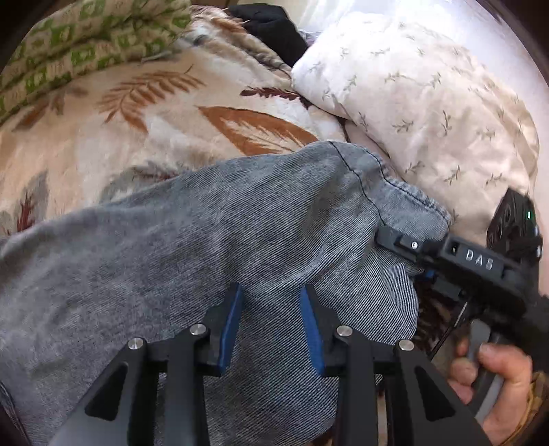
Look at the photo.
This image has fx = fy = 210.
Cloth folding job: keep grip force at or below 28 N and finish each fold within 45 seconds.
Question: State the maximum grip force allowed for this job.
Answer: The maximum grip force allowed is 28 N.

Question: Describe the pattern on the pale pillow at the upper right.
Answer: Small scattered plant sprigs

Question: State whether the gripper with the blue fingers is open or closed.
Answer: The gripper is open.

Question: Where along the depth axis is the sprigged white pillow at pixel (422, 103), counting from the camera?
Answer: 14.3 cm

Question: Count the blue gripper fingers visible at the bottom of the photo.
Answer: Two blue fingers

